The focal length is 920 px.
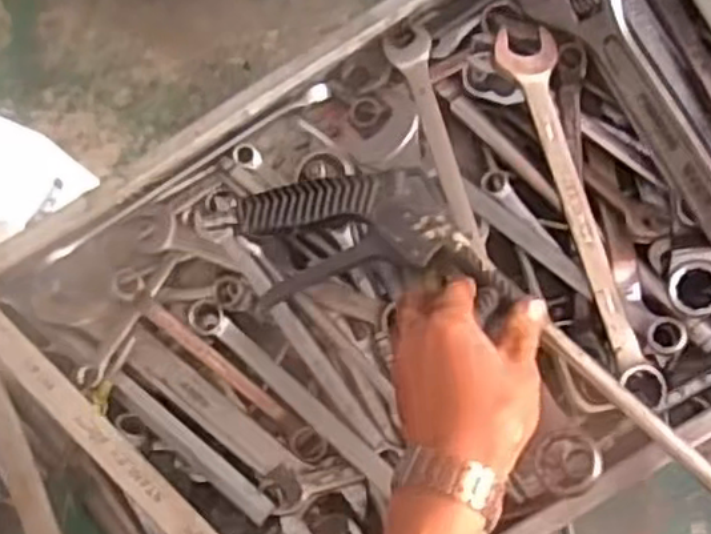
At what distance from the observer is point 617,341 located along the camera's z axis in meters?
0.549

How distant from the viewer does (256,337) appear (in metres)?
0.611

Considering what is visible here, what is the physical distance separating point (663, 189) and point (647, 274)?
0.170 feet

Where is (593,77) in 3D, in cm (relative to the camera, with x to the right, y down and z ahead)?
(15.0, -11.8, 58.2)

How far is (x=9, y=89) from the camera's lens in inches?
59.18

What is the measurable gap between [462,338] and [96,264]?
0.285 meters

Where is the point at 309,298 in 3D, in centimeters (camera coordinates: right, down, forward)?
(-2.9, 2.2, 59.7)

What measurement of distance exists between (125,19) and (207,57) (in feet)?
0.539

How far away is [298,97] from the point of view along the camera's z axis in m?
0.646

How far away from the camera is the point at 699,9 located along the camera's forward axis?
1.837 ft

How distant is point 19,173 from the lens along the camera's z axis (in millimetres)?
1181

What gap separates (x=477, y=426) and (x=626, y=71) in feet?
0.859

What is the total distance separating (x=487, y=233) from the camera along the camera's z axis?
598 mm

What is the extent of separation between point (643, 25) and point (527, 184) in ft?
0.388

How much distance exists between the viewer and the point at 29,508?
0.553m

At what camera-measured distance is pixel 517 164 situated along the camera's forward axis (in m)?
0.595

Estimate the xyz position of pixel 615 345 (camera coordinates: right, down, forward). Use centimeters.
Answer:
(15.7, 4.8, 54.8)
